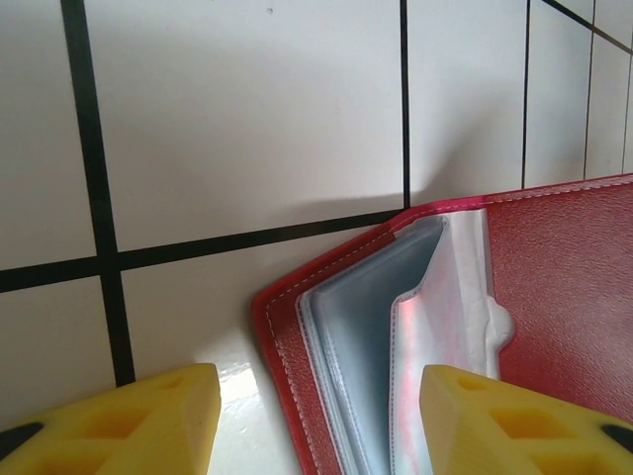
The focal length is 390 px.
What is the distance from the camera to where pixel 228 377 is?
3.98 inches

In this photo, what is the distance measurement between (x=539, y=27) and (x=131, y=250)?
226 millimetres

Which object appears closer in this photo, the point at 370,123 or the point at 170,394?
the point at 170,394

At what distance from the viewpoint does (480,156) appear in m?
0.173

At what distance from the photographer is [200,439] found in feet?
0.268

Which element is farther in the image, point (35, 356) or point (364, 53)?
point (364, 53)

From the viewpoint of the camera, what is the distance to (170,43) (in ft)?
0.275

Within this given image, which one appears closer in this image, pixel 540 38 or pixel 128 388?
pixel 128 388

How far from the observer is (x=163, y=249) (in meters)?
0.087

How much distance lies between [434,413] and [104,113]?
92 mm

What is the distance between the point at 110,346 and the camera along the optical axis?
0.268ft

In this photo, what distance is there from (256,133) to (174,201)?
0.091 ft

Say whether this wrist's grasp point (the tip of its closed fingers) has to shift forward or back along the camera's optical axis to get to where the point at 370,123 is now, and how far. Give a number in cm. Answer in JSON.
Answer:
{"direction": "forward", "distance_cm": 3.2}

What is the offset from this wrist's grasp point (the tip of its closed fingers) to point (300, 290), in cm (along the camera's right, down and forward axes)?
(-0.5, -2.1, 1.1)

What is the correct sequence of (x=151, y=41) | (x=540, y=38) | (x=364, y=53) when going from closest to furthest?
(x=151, y=41) → (x=364, y=53) → (x=540, y=38)

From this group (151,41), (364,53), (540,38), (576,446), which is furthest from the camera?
(540,38)

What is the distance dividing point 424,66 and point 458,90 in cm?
2.4

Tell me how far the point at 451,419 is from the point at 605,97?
31.3 cm

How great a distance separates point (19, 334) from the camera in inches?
2.81

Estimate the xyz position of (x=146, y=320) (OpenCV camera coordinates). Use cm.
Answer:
(-3.7, 1.8, 8.6)

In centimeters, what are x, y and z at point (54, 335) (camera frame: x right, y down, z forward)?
(-5.0, 1.9, 7.5)

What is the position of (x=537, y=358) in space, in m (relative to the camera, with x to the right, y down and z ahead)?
(0.090, 0.048, 0.156)

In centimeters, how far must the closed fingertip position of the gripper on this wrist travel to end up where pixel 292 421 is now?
2.4

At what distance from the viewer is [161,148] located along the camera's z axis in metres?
0.085

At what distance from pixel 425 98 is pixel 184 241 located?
0.340 feet

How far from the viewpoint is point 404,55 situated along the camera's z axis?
13.4cm

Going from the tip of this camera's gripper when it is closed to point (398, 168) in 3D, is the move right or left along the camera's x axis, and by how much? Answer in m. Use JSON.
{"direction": "right", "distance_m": 0.028}
